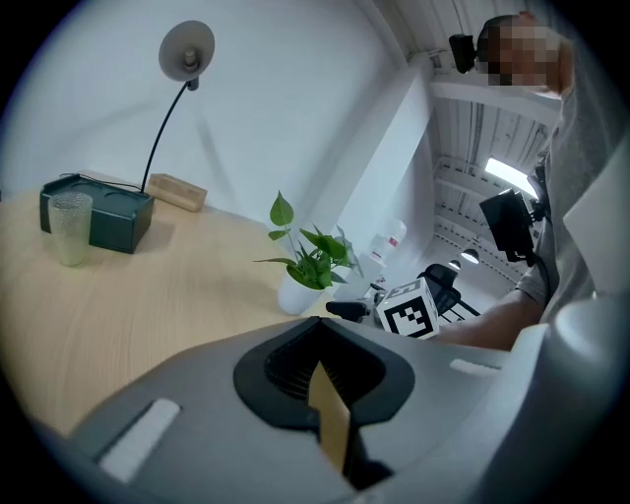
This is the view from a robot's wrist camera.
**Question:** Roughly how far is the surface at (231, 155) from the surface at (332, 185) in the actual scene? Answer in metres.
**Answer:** I get 0.63 m.

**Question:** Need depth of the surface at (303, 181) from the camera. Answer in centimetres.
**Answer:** Roughly 87 cm from the viewpoint.

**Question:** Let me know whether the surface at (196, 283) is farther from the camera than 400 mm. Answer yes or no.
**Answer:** no

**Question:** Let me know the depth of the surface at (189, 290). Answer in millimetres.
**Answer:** Depth: 201 mm.

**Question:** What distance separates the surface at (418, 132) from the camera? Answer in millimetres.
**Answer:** The depth is 967 mm.

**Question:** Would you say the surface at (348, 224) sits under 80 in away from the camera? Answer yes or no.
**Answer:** yes

